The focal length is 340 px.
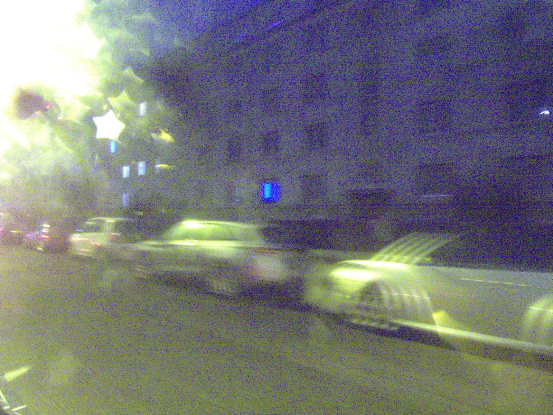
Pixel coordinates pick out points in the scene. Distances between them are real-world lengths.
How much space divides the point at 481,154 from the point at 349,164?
255 inches

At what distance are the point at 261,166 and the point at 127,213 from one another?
739 inches

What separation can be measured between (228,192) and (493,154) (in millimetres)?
17004

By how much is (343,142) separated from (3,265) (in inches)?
647

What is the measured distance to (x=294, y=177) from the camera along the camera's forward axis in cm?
2193

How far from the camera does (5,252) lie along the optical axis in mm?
14836

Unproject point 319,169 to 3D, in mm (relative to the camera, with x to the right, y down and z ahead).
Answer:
(2590, -2200, 20749)

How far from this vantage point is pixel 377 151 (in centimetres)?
1886

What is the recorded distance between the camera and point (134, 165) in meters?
34.9

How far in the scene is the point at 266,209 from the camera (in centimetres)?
2319

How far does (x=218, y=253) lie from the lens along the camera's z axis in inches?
249

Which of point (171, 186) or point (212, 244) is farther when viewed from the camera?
point (171, 186)

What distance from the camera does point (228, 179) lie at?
25.8 m

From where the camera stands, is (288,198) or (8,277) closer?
(8,277)

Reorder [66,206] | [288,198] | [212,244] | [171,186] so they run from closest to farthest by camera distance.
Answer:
[212,244] < [288,198] < [171,186] < [66,206]

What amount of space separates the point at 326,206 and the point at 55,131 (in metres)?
17.7

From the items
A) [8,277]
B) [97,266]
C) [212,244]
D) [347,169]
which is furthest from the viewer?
[347,169]

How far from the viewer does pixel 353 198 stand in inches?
764

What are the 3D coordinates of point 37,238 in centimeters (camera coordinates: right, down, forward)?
(-981, 123, 1382)

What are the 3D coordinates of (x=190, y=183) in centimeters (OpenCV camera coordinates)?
(-721, -198, 2873)

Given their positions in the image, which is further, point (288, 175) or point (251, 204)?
point (251, 204)

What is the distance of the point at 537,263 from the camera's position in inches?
175

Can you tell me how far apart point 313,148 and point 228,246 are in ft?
54.6
